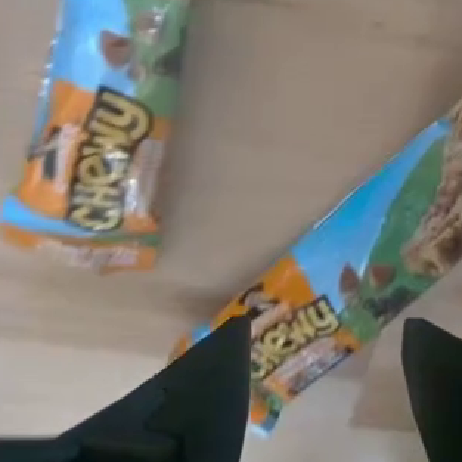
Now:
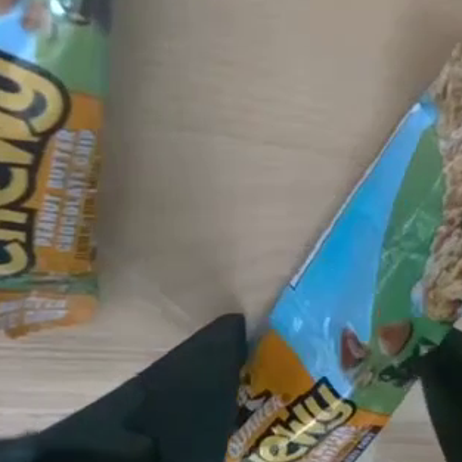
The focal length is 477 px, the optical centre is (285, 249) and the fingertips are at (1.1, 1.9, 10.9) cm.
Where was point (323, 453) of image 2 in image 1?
[307, 356]
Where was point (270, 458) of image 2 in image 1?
[270, 348]
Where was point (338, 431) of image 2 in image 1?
[323, 340]
